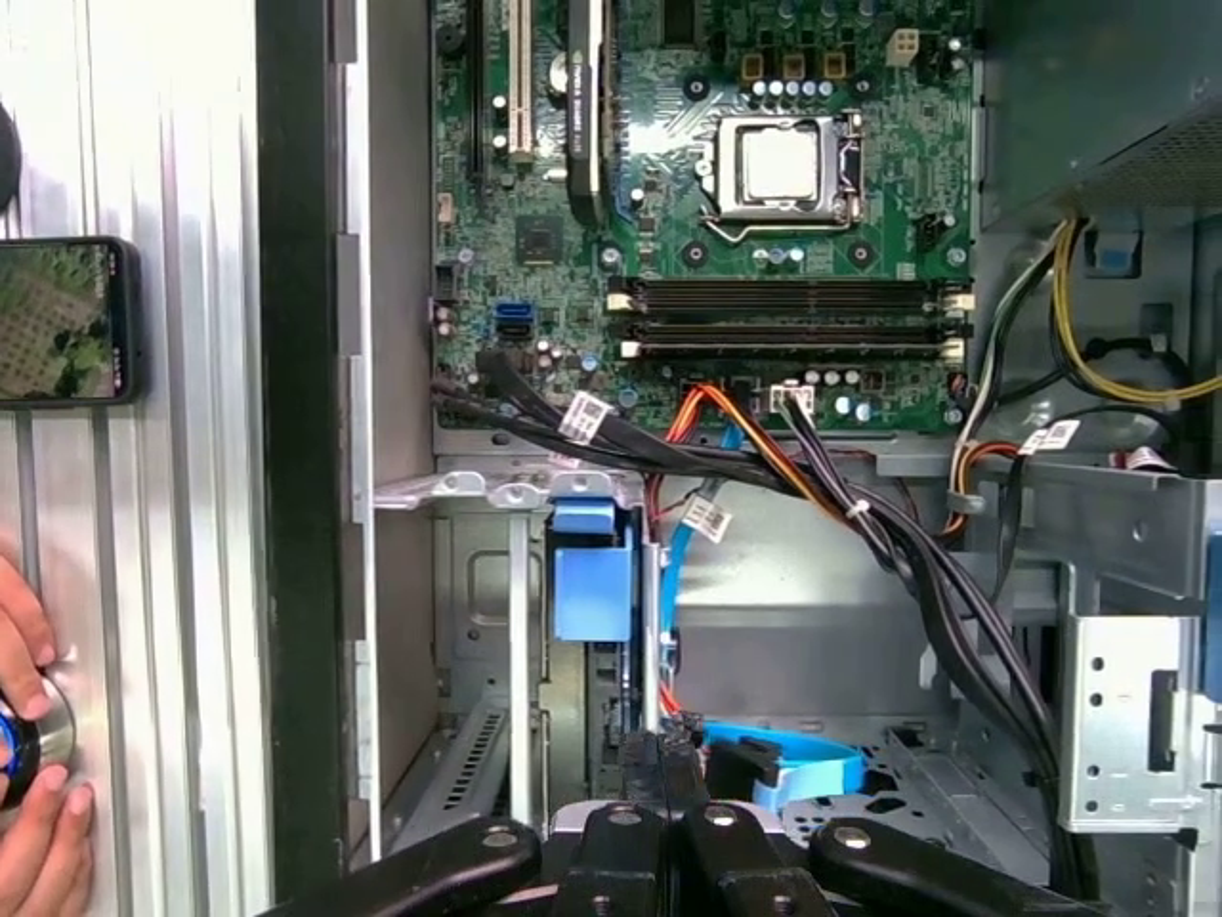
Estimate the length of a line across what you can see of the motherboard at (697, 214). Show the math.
Real size ≈ 24.2 cm
Edge pixels: (438, 213), (971, 217)
Apparent size = √((971 − 438)² + (217 − 213)²) = 533 px
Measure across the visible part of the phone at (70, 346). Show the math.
Real size ≈ 7.9 cm
Edge pixels: (70, 239), (70, 405)
Apparent size = 405 − 239 = 166 px
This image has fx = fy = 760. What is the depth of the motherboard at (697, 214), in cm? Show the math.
Depth = focal length × real size / apparent size = 760 × 24.2 / 533 = 34.5 cm
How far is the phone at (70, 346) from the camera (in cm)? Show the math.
Depth = focal length × real size / apparent size = 760 × 7.9 / 166 = 36.2 cm
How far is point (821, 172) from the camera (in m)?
0.337
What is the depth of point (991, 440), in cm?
35.6
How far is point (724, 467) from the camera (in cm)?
28.9
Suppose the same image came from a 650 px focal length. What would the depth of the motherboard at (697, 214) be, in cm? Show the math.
Depth = focal length × real size / apparent size = 650 × 24.2 / 533 = 29.5 cm
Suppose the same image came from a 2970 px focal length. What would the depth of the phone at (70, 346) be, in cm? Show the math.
Depth = focal length × real size / apparent size = 2970 × 7.9 / 166 = 141.3 cm
